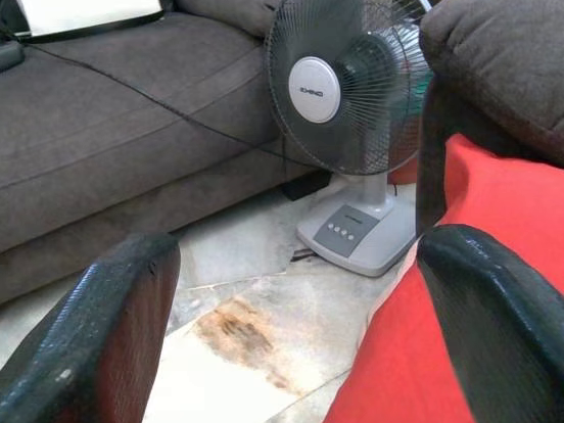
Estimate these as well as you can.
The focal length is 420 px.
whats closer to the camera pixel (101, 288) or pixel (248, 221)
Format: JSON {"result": "pixel (101, 288)"}
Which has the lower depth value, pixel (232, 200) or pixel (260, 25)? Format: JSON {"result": "pixel (260, 25)"}
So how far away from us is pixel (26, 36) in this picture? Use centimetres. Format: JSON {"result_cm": 82.7}
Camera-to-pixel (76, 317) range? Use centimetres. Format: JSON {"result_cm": 6.2}
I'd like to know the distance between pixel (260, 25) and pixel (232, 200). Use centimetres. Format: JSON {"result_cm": 35.7}
